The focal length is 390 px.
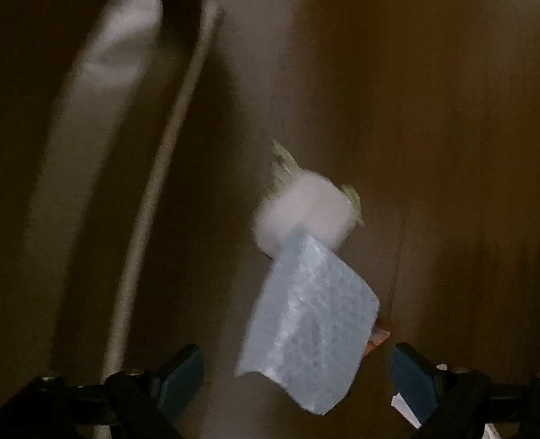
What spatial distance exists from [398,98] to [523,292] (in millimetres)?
233

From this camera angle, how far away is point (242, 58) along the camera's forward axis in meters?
0.407

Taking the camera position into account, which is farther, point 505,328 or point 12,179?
point 505,328

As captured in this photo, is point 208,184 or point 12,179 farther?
point 208,184

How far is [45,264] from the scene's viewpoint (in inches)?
11.42

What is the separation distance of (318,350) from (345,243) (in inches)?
3.93

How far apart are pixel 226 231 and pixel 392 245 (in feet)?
0.497

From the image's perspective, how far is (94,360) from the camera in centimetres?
32.2

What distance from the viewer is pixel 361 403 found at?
0.987 ft

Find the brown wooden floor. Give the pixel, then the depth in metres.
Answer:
(483, 119), 0.360 metres

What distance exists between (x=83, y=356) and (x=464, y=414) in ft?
1.119

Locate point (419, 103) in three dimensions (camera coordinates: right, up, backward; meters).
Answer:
(0.153, 0.125, -0.372)

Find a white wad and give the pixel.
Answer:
(302, 216)

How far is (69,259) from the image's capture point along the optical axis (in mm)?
315

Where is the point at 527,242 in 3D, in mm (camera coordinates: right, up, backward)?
(253, -17, -320)

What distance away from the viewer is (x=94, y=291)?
13.03 inches

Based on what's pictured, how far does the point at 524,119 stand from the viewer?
0.356 m

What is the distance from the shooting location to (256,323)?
1.001 feet
